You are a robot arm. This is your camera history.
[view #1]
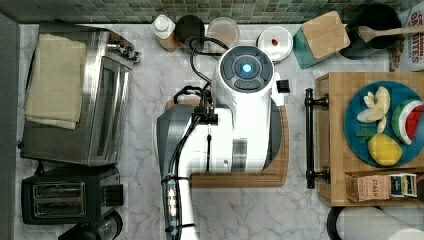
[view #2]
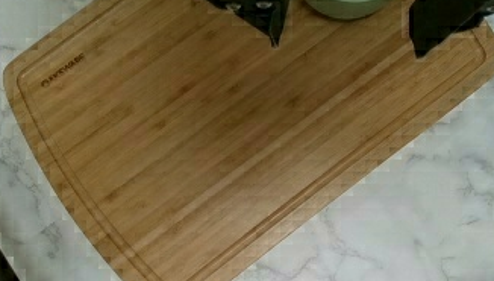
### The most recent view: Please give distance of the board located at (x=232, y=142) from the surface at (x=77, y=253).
7.0 in

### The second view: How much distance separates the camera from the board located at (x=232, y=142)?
17.3 in

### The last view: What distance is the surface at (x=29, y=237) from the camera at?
17.8 in

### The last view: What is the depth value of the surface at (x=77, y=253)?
17.6 in

